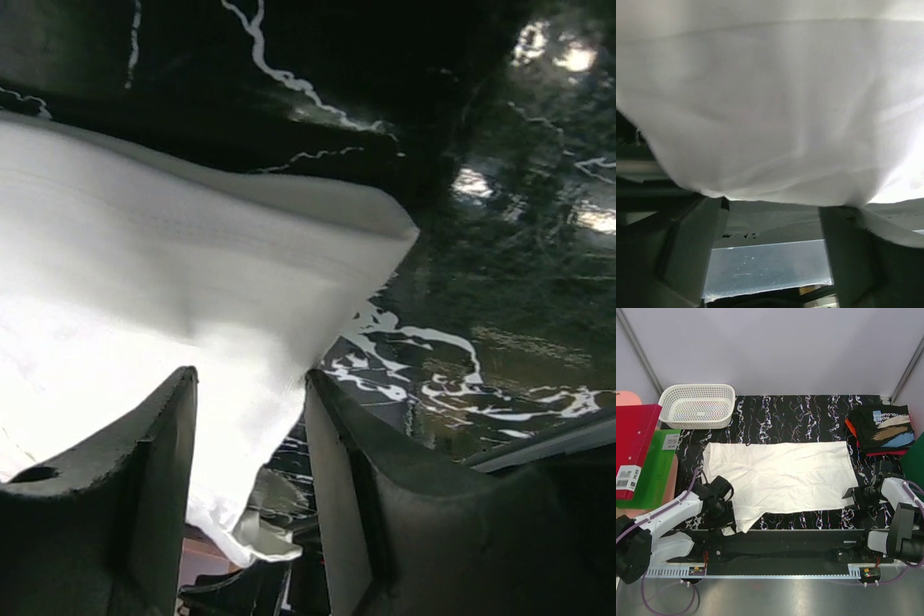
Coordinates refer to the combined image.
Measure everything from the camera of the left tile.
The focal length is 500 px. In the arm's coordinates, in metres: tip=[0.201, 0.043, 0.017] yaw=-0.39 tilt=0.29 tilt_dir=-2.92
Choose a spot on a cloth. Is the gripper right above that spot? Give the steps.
Cloth: pixel (31, 294)
Spot straight below the gripper: (254, 353)
Gap right in the picture ≈ -0.070 m
Gap up in the picture ≈ 0.011 m
Picture right, in the arm's axes = (cos(yaw), sin(yaw)) = (cos(-0.39), sin(-0.39)) = (0.925, -0.380)
Picture up, in the arm's axes = (-sin(yaw), cos(yaw)) = (0.380, 0.925)
Move = gap right * picture right + gap up * picture up = -0.070 * (0.925, -0.380) + 0.011 * (0.380, 0.925) = (-0.061, 0.037) m
Target = tip + move = (0.201, 0.043) + (-0.061, 0.037) = (0.140, 0.080) m
Distance to move = sqrt((-0.061)^2 + 0.037^2) = 0.071 m
Lined up (within 0.02 m)? 0.071 >= 0.02, so no
